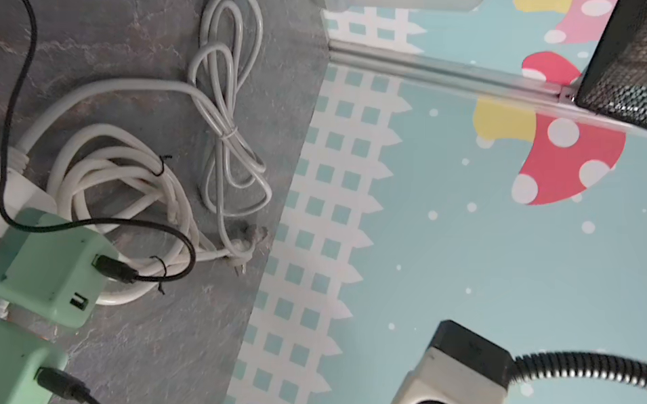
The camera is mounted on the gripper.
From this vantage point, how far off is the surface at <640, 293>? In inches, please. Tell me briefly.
The distance between the lens and the surface at <640, 293> is 28.9 inches.

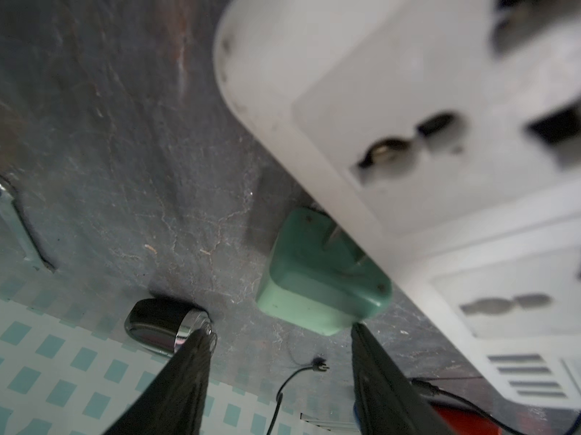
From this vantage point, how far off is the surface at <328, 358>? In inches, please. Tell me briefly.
The distance between the lens and the surface at <328, 358> is 8.7 inches.

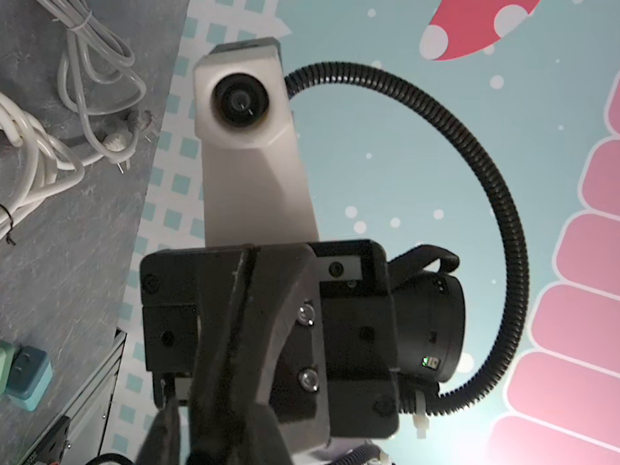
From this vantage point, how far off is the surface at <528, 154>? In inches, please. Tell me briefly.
The distance between the lens and the surface at <528, 154> is 29.1 inches.

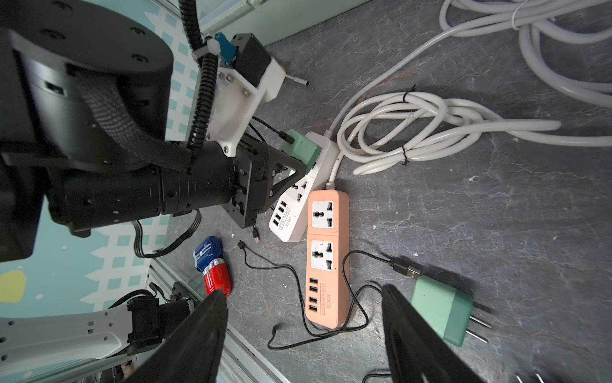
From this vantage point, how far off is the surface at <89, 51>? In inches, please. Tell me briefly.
The distance between the lens and the surface at <89, 51> is 3.7 inches.

